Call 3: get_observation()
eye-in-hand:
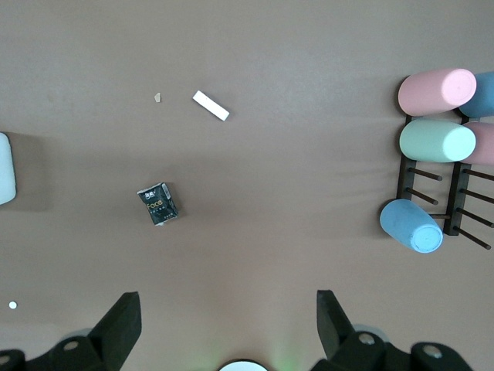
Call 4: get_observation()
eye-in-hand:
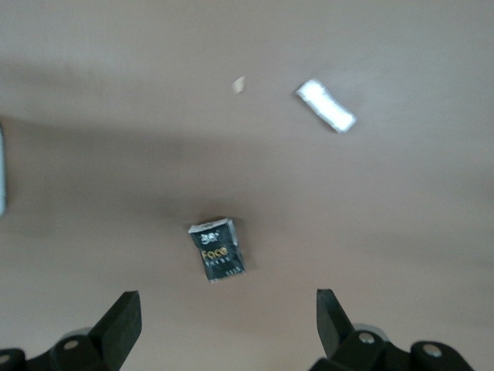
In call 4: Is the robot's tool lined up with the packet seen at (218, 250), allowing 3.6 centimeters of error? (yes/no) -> No
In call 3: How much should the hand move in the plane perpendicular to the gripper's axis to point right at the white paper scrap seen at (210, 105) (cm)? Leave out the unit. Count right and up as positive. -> -5.7, 16.3
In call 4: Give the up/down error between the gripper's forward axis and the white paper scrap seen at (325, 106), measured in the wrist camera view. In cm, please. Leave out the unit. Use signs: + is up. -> 12.9
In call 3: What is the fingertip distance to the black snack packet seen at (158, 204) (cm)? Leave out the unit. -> 44.3
